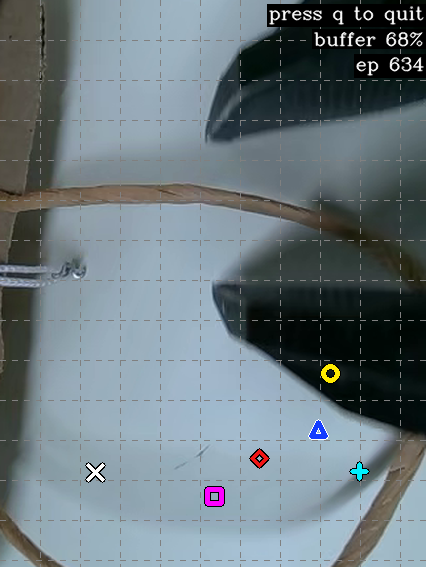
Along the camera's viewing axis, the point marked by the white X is 13 cm out.
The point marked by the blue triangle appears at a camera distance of 10 cm.
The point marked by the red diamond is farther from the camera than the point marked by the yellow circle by 4 cm.
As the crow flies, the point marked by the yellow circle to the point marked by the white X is 8 cm.
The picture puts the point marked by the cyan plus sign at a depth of 10 cm.
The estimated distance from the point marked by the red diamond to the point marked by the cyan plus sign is 2 cm.
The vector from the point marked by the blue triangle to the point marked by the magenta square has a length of 3 cm.
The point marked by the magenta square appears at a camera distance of 12 cm.
